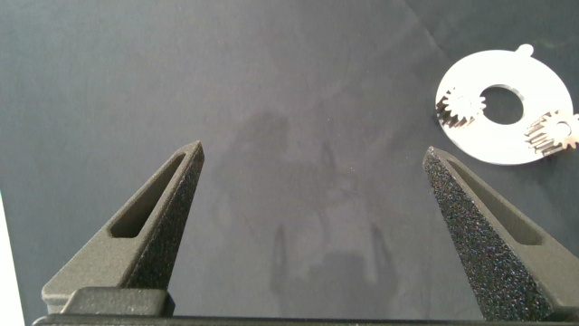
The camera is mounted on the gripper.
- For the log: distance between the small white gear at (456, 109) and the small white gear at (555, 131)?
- About 3.7 inches
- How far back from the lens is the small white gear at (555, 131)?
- About 11.4 inches
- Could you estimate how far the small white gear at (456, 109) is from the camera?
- About 12.1 inches
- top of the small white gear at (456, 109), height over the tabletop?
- About 1.3 inches
